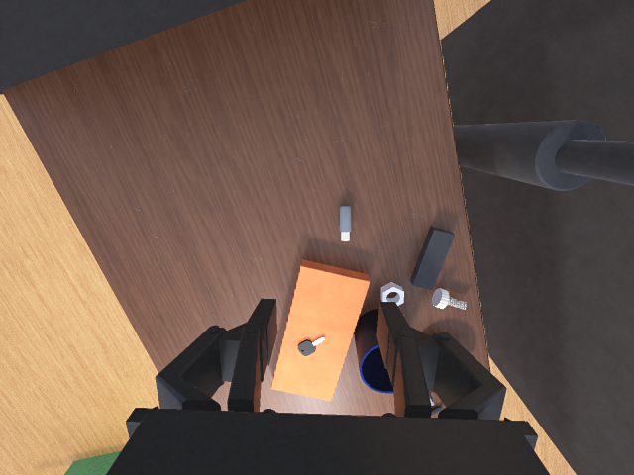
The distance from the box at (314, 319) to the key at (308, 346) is 49 millimeters.
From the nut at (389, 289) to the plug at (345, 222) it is 125 millimeters.
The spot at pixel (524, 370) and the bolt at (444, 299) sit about 1097 millimeters from each other.
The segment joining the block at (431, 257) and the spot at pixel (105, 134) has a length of 485 millimeters.
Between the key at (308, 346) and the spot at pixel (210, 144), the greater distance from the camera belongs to the key at (308, 346).
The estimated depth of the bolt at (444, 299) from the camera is 470 millimeters.
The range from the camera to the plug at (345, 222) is 448 millimeters.
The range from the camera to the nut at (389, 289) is 477 millimeters.
